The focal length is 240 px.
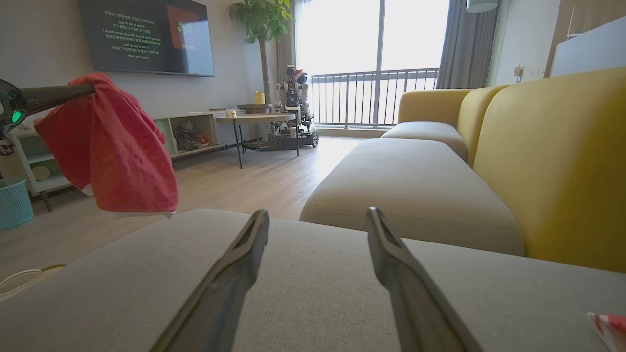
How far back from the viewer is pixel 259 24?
296.2 cm

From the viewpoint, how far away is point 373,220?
3.78 inches

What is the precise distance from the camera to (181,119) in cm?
245.5

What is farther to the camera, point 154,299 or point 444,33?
point 444,33

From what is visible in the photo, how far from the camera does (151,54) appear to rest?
6.831 feet

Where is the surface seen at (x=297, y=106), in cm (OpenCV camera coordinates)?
(-19.1, -108.9, 292.4)

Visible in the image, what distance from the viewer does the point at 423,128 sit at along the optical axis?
6.419 feet

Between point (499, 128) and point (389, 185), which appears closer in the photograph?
point (389, 185)

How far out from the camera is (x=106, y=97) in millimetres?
300

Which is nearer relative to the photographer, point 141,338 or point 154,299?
point 141,338

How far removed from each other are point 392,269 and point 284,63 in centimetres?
428.3

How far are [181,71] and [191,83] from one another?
0.20 metres

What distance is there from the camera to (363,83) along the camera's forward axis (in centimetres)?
372.4

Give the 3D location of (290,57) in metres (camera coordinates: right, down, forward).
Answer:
(-0.351, -2.152, 3.734)

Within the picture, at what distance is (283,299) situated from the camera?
0.950ft

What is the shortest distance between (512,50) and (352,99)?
2.19 meters

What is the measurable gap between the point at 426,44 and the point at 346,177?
3407 millimetres
